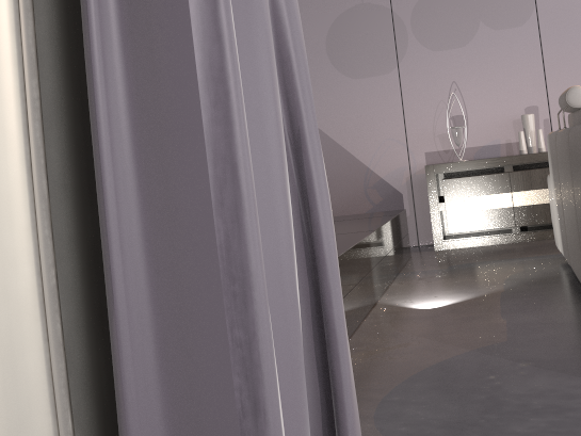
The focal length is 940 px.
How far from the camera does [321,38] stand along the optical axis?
260 inches

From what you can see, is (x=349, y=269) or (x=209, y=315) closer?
(x=209, y=315)

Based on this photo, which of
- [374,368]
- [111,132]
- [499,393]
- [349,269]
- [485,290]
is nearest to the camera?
[111,132]

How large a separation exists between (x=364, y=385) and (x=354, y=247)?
1111 mm

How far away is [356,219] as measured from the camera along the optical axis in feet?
18.1

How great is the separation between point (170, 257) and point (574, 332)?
2.44 m

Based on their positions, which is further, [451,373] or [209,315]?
[451,373]

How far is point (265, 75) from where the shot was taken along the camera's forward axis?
1.04 meters

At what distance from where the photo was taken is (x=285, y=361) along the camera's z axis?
1.04m

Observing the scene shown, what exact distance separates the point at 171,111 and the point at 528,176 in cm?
535

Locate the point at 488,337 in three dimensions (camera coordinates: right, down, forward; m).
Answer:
(0.66, 0.40, 3.17)

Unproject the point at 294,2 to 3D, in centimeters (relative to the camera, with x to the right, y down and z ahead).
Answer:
(1, -33, 145)

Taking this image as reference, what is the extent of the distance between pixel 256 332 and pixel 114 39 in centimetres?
31

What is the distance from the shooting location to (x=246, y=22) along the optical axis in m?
1.03

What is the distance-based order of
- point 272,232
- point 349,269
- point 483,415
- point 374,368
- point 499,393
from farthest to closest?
point 349,269
point 374,368
point 499,393
point 483,415
point 272,232

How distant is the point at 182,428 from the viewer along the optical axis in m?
0.90

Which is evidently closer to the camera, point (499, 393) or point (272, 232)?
point (272, 232)

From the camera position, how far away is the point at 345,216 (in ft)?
19.2

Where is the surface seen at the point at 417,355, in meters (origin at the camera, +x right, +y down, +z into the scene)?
(0.40, 0.43, 3.04)

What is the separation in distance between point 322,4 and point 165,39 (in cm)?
589

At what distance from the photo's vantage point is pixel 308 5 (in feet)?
21.7

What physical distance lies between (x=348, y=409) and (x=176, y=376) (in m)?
0.58

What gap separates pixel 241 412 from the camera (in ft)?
3.17
